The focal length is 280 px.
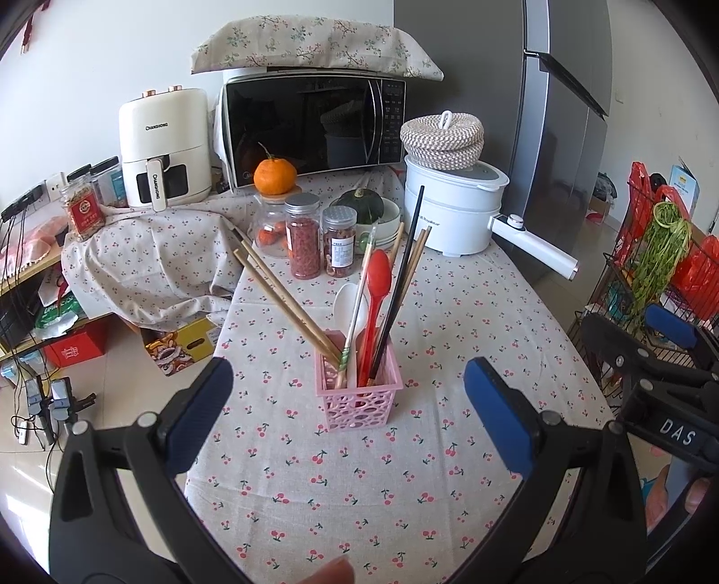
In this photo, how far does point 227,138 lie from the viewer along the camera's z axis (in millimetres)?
482

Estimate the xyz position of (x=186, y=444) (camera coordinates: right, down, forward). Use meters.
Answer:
(-0.051, 0.052, 0.066)

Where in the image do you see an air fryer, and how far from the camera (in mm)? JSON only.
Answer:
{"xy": [164, 144], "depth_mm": 455}

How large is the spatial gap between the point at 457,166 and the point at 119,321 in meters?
1.19

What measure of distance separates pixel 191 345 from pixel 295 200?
0.52 m

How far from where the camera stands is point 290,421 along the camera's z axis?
0.29 meters

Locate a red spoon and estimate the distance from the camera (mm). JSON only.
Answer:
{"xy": [376, 288], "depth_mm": 250}

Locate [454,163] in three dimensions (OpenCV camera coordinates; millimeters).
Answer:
(200, -221, 453)

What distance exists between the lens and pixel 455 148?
1.399 ft

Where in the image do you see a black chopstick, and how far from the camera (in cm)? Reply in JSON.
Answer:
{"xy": [400, 279], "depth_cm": 25.8}

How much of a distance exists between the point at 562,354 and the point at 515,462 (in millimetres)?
427

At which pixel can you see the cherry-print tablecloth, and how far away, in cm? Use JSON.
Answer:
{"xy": [405, 472], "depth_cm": 24.4}

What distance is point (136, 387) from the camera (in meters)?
0.60

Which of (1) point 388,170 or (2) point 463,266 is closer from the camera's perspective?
(2) point 463,266

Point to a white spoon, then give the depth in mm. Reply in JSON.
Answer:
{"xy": [347, 301], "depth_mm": 270}

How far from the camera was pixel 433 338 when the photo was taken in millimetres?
402

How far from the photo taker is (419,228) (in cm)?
57.0

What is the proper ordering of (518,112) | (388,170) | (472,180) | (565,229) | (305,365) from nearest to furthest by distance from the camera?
1. (305,365)
2. (472,180)
3. (518,112)
4. (388,170)
5. (565,229)

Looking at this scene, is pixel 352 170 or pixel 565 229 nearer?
pixel 352 170

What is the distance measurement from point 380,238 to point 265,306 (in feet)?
0.83

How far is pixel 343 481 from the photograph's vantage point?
0.779ft

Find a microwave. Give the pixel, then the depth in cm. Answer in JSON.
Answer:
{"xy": [315, 126], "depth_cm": 56.1}

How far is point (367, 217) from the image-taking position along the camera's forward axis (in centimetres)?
53.4
